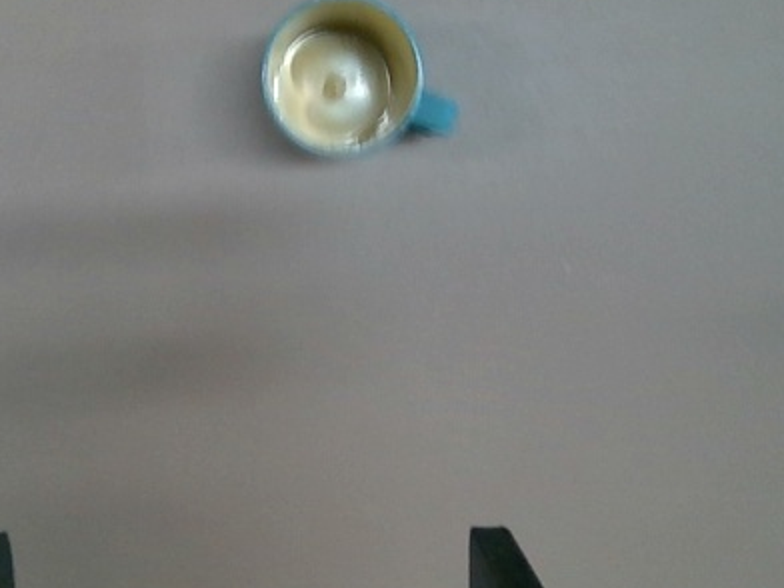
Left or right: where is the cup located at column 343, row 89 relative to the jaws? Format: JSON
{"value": "right"}
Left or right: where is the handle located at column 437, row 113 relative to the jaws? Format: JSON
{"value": "right"}
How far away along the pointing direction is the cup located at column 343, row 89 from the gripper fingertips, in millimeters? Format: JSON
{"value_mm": 341}
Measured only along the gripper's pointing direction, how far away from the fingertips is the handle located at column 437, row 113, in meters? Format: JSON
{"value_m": 0.32}
